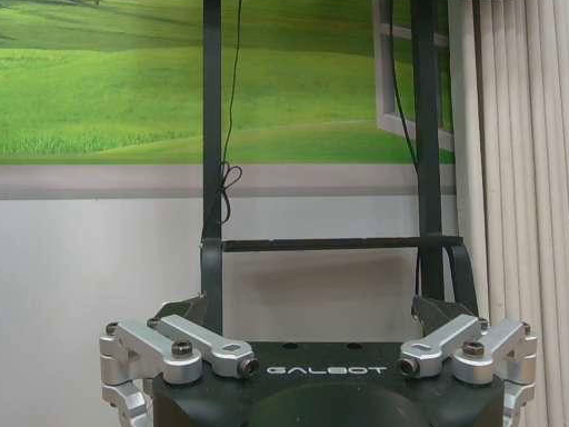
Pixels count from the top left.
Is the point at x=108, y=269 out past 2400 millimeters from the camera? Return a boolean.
false
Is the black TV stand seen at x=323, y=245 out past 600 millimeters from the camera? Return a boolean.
true
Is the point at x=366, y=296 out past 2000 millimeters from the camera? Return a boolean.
false
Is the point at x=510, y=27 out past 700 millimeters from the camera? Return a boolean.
true
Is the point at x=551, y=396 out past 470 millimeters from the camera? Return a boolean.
true
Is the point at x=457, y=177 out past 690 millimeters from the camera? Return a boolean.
true
